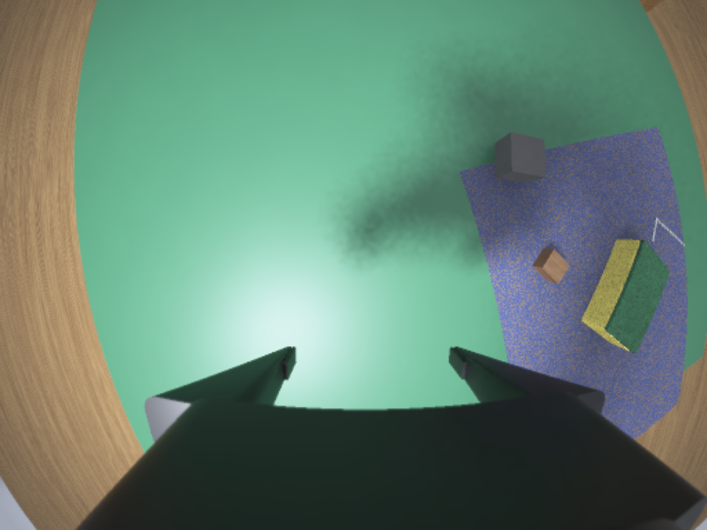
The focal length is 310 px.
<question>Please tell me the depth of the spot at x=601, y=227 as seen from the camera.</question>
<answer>22.8 centimeters</answer>
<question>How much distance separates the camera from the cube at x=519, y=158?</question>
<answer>19.5 centimeters</answer>
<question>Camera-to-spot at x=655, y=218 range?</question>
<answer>22.5 centimeters</answer>
